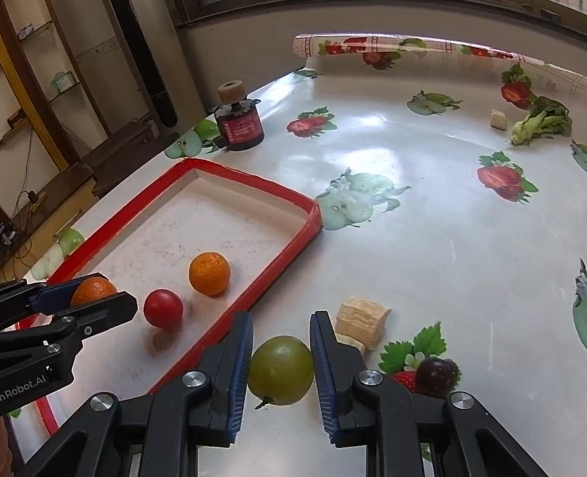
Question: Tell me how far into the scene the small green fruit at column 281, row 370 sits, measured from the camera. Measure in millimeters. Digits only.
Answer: 102

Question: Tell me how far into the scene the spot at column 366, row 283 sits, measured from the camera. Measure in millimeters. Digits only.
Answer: 231

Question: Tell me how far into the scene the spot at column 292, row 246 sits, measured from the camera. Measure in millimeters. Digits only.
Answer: 235

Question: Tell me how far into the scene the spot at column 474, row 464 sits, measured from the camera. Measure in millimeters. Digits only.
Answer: 41

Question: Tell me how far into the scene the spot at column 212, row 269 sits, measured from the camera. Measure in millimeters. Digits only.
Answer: 233

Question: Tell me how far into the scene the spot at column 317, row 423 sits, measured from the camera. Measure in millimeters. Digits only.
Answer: 168

